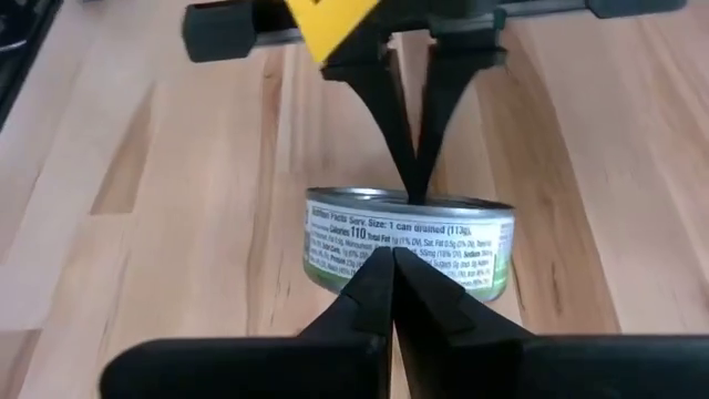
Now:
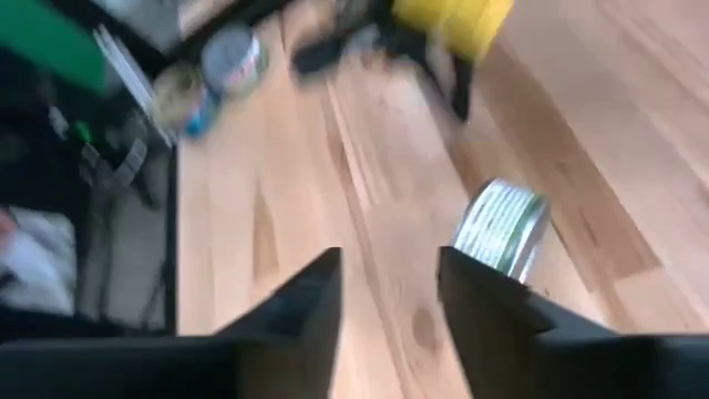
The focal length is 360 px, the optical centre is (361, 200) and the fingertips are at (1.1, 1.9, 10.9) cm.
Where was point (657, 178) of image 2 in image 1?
[654, 258]
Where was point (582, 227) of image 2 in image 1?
[548, 287]
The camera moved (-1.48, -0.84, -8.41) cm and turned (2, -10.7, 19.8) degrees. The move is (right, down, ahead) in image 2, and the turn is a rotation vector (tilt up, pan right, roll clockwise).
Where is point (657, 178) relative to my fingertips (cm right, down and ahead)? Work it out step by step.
Match in image 1: (654, 258)
Lens distortion: small
Corrected for the turn = (654, 258) rotated by (-2, 10.7, -19.8) degrees = (793, 147)
Shift in x = 793 - 657 = 136 px
Pixels from centre = 793 - 361 = 432 px
Depth = (focal length · move right - pixels from centre · move ahead) / shift = (360 · (-1.48) - 432 · (-8.41)) / 136 = (-532.8 - (-3633.12)) / 136 = 3100.32 / 136 = 22.8 cm
Right of the camera ≈ 19.0 cm
Down from the camera ≈ -1.4 cm
From the fingertips = (right, down, depth) - fingertips = (19.0, -1.4, 22.8) - (1.1, 1.9, 10.9) = (17.9, -3.3, 11.9) cm
Would the fingertips close on that exact spot? no
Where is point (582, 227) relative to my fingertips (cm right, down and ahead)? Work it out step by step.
Match in image 1: (548, 287)
Lens distortion: small
Corrected for the turn = (548, 287) rotated by (-2, 10.7, -19.8) degrees = (669, 222)
Shift in x = 669 - 582 = 87 px
Pixels from centre = 669 - 361 = 308 px
Depth = (focal length · move right - pixels from centre · move ahead) / shift = (360 · (-1.48) - 308 · (-8.41)) / 87 = (-532.8 - (-2590.28)) / 87 = 2057.48 / 87 = 23.6 cm
Right of the camera ≈ 14.6 cm
Down from the camera ≈ 1.8 cm
From the fingertips = (right, down, depth) - fingertips = (14.6, 1.8, 23.6) - (1.1, 1.9, 10.9) = (13.5, -0.1, 12.7) cm
Would the fingertips close on that exact spot? no
